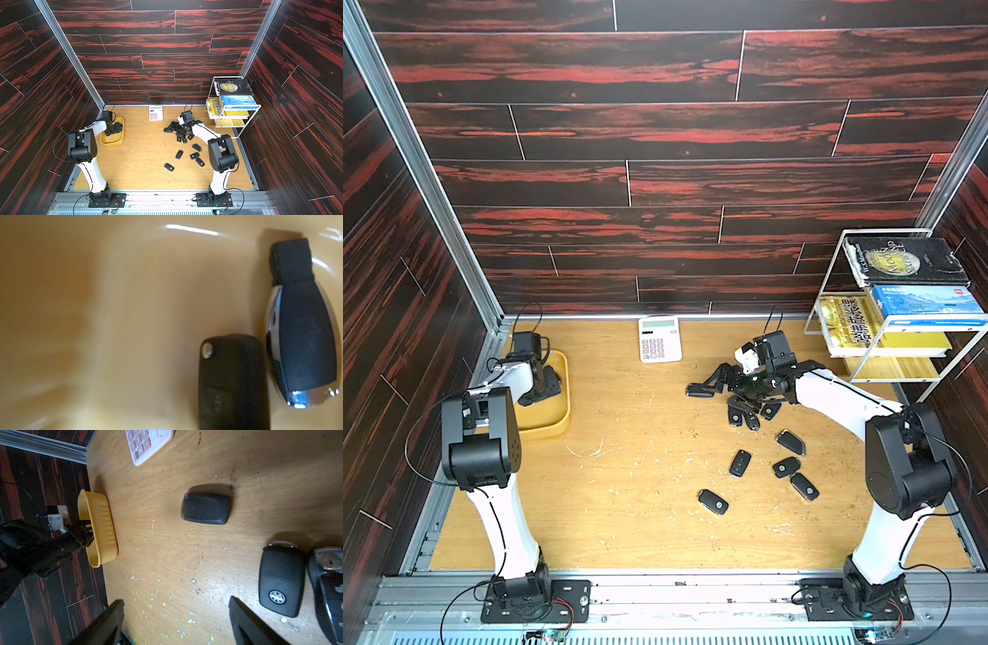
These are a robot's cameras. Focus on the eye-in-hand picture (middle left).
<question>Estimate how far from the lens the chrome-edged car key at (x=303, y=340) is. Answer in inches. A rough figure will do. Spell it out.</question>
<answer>three inches</answer>
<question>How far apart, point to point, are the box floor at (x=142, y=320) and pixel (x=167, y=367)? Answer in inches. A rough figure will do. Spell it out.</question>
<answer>one inch</answer>
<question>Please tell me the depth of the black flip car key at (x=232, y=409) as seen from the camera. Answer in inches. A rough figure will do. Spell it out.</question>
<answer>three inches</answer>
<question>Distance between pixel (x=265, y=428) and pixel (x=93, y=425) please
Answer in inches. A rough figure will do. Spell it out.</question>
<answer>three inches</answer>
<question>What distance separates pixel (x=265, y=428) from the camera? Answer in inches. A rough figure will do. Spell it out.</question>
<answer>three inches</answer>
